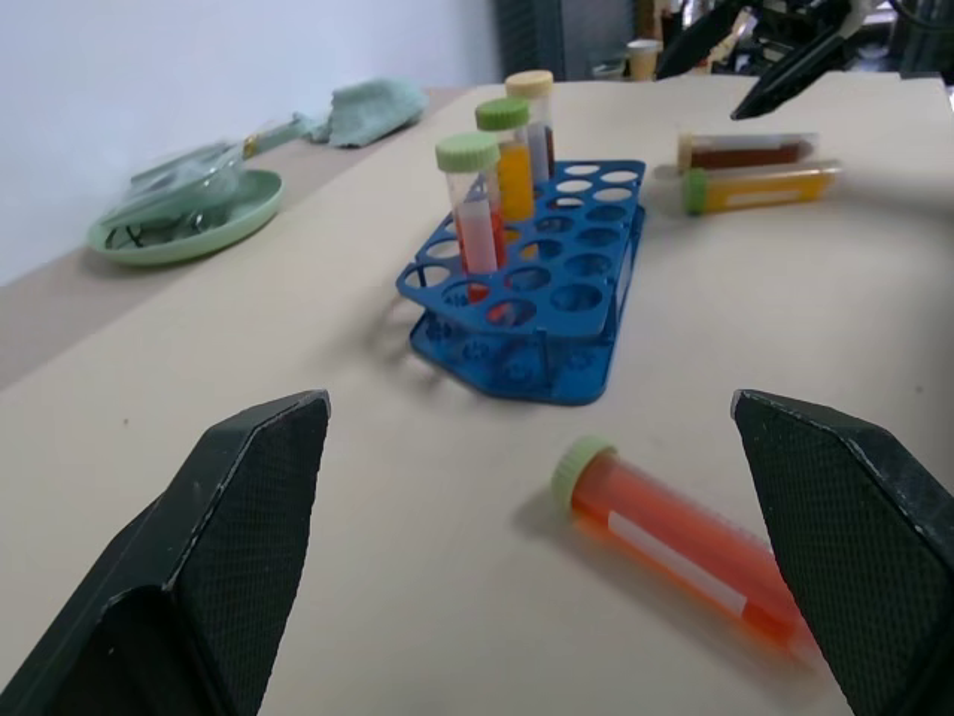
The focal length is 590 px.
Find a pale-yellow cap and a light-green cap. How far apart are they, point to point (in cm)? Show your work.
Pale-yellow cap: pixel (534, 82), depth ≈ 42.4 cm
Light-green cap: pixel (588, 446), depth ≈ 24.8 cm
Difference across the image ≈ 23.8 cm
Depth difference = 42.4 - 24.8 = 17.6 cm
Straight-line distance = sqrt(difference across the image^2 + depth difference^2) = sqrt(23.8^2 + 17.6^2) = 29.6 cm
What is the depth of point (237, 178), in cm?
60.4
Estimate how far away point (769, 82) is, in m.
0.41
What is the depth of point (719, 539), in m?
0.21
